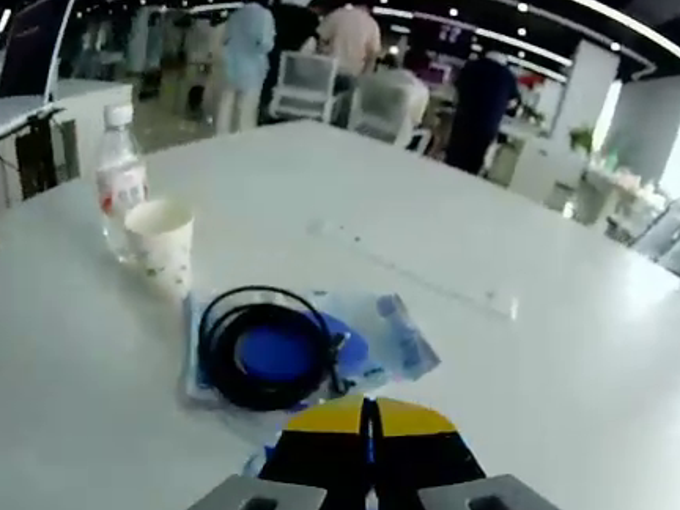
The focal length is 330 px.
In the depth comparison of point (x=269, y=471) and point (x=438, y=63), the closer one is point (x=269, y=471).
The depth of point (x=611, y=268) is 56cm.
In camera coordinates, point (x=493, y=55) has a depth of 193cm.
